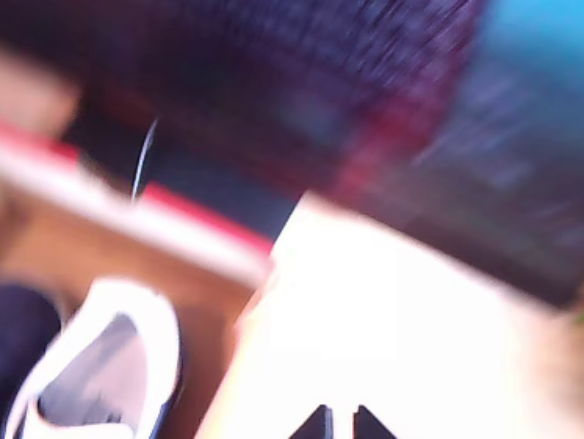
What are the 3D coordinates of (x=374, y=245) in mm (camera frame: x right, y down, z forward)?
(61, 19, 517)

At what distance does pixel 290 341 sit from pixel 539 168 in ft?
0.748

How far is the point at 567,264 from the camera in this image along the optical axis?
35.8 cm

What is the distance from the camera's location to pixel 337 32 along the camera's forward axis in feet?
1.006

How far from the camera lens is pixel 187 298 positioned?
0.487 meters

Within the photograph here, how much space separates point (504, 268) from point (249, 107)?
0.527 feet

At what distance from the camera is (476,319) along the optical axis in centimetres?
49.2

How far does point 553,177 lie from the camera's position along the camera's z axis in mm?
312

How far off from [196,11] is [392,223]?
15.1cm

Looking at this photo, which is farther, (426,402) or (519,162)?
(426,402)

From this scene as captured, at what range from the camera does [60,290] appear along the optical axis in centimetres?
48.1

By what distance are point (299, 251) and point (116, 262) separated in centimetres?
12.7

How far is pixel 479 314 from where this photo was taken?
0.494 m

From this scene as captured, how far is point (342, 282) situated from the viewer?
50.2cm

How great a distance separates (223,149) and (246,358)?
0.146 metres

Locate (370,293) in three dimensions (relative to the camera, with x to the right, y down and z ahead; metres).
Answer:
(0.055, 0.053, 0.499)

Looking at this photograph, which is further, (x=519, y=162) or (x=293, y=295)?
(x=293, y=295)

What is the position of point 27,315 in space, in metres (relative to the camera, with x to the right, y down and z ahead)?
(-0.158, 0.058, 0.434)

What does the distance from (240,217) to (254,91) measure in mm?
169

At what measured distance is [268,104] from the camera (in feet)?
1.210
